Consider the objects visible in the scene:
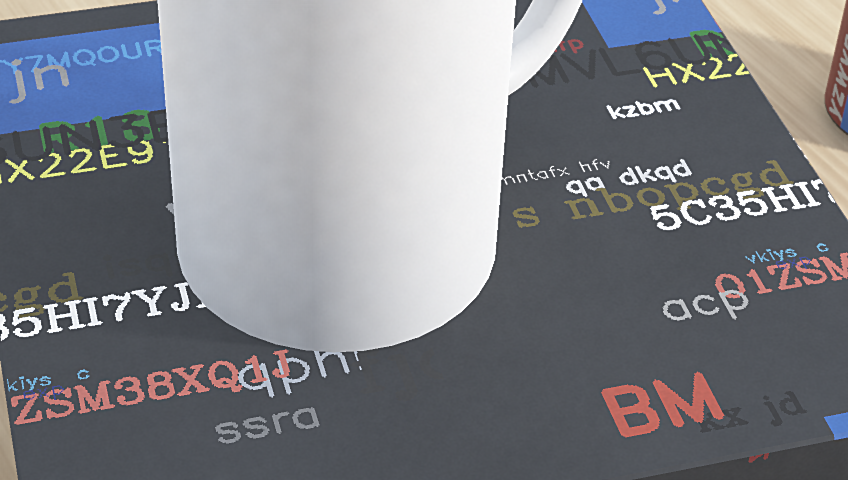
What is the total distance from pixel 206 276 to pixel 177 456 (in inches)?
1.63

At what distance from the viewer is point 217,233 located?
1.196ft

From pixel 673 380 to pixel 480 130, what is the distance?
0.066 m

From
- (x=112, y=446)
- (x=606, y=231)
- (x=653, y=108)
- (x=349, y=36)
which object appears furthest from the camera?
(x=653, y=108)

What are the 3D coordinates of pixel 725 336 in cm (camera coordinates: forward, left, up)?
(38.2, -6.3, -2.0)

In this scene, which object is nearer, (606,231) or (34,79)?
(606,231)

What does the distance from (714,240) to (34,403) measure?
150 mm

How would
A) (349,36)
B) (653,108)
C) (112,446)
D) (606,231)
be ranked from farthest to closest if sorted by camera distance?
(653,108), (606,231), (112,446), (349,36)

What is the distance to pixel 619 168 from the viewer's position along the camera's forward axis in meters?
0.421

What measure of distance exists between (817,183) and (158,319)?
0.153 metres

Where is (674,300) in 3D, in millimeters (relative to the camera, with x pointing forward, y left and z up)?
(389, -53, -13)

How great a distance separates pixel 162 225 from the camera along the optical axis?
401 mm

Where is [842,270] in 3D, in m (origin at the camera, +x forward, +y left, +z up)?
(0.398, -0.090, -0.007)

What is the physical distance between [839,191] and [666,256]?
0.800 feet

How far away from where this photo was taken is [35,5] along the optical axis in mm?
690

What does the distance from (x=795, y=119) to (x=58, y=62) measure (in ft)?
1.000

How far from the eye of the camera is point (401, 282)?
366mm

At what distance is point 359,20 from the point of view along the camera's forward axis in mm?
320

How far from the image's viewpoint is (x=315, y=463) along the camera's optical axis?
1.157 ft

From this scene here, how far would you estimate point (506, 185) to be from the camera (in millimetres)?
415

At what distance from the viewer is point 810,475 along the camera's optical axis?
36.8 centimetres

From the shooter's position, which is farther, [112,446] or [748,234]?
[748,234]

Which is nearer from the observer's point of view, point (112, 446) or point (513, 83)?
point (112, 446)
